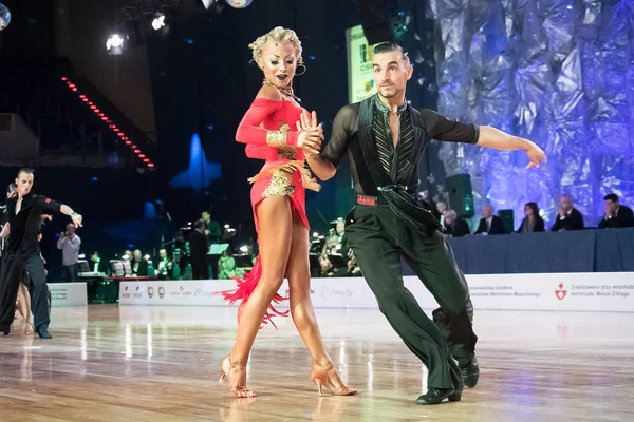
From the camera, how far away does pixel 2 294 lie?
376 inches

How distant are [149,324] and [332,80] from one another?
10.3 meters

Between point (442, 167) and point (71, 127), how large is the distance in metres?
9.90

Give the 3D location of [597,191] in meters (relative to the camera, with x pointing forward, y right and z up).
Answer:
(16.73, 5.18, 0.36)

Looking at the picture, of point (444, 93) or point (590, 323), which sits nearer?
point (590, 323)

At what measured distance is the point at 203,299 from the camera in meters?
17.9

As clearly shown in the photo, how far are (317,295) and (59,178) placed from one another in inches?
384

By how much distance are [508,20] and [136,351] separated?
13064mm

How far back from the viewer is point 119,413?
3980mm

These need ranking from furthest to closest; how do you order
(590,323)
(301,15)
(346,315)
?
(301,15), (346,315), (590,323)

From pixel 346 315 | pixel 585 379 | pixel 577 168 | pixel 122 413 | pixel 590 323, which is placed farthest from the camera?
pixel 577 168

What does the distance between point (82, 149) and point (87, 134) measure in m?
0.54

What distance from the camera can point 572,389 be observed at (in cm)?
455

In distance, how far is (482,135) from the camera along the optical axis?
4516 mm

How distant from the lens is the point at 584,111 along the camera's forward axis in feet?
55.5

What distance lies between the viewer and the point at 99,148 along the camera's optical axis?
2347cm

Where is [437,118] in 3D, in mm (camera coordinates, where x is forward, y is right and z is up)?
(4504, 601, 459)

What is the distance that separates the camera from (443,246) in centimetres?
436

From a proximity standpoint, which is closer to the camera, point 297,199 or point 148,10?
point 297,199

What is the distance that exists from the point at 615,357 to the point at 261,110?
324 centimetres

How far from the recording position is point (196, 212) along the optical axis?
2373 cm

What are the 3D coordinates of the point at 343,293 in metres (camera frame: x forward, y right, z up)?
(15.34, 0.46, -1.40)

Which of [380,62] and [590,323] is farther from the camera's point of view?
[590,323]
